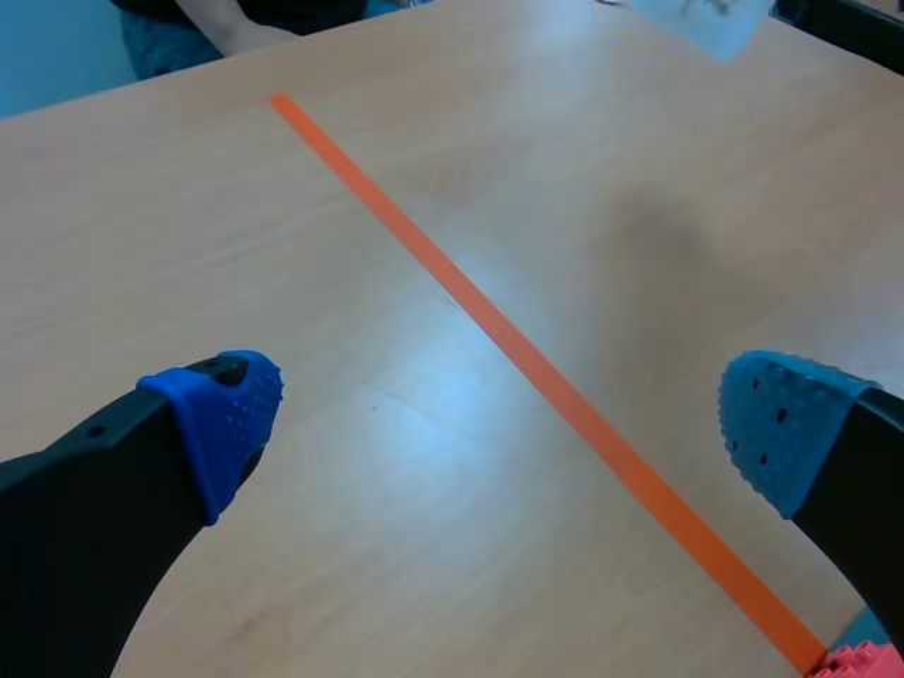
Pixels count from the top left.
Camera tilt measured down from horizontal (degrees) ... 53
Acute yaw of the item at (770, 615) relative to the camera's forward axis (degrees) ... 38
